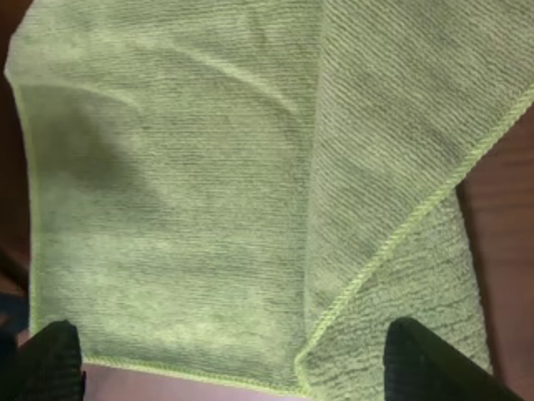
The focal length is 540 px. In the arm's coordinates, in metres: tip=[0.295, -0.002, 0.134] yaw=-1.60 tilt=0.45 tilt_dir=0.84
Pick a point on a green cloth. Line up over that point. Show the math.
Green cloth: pixel (303, 25)
Where the gripper would land: (336, 214)
Offset right in the image ≈ -0.019 m
Offset up in the image ≈ 0.072 m
Image right, in the arm's axes = (cos(yaw), sin(yaw)) = (cos(-1.60), sin(-1.60)) = (-0.029, -1.000)
Image up, in the arm's axes = (-sin(yaw), cos(yaw)) = (1.000, -0.029)
Move = offset right · image right + offset up · image up = -0.019 · (-0.029, -1.000) + 0.072 · (1.000, -0.029) = (0.073, 0.017) m
Goal = tip + move = (0.295, -0.002) + (0.073, 0.017) = (0.368, 0.015) m
Length of the move = √(0.073² + 0.017²) = 0.075 m
Lined up before moving (within 0.02 m)? 0.075 ≥ 0.02, so no
